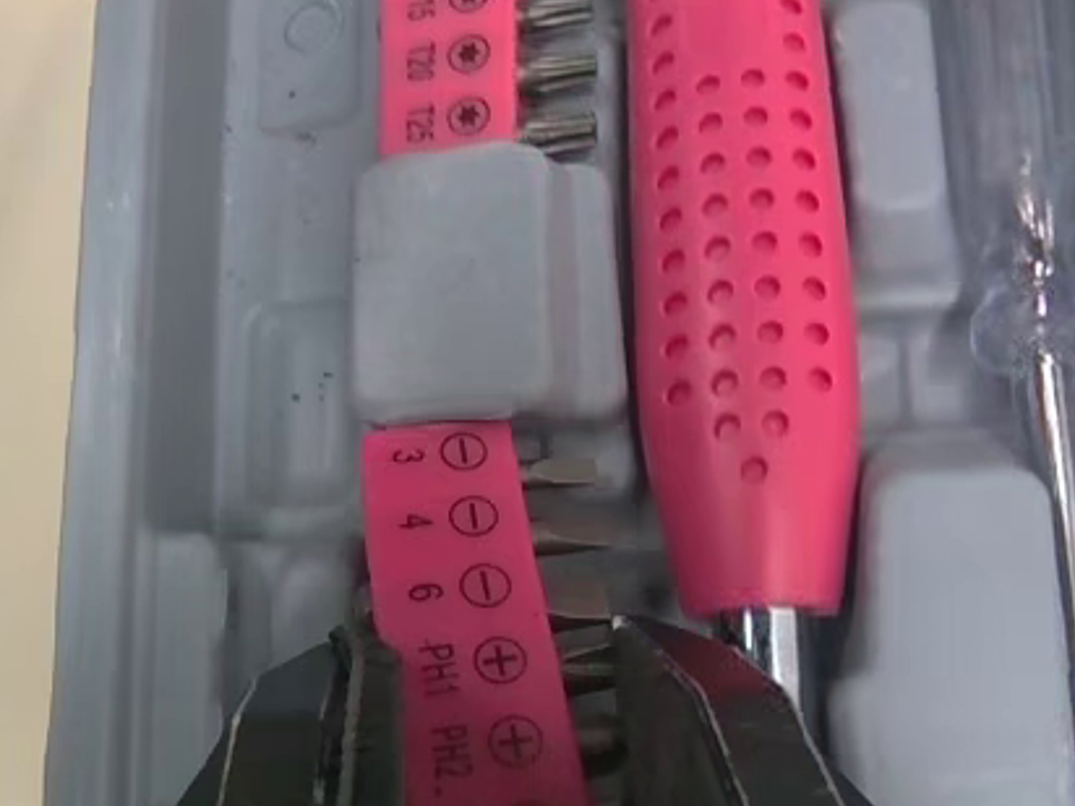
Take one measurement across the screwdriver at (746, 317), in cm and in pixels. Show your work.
Real size ≈ 2.1 cm
Edges: (636, 321), (855, 315)
Size in pixels = √((855 − 636)² + (321 − 315)²) = 219 px
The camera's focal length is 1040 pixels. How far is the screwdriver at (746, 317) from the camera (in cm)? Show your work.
Distance from the camera = focal length × real size / size in pixels = 1040 × 2.1 / 219 = 10.0 cm
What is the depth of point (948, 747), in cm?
9.3
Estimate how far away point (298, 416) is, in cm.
12.2
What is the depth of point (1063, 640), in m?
0.093
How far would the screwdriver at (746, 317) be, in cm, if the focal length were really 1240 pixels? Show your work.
Distance from the camera = focal length × real size / size in pixels = 1240 × 2.1 / 219 = 11.9 cm
